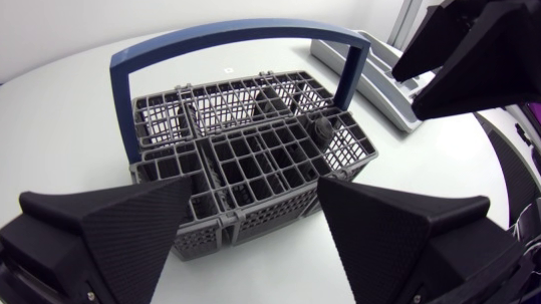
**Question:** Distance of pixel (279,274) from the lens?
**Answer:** ~9.4 in

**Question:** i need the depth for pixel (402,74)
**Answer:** ~6.1 in

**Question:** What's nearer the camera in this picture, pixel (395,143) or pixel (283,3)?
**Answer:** pixel (395,143)

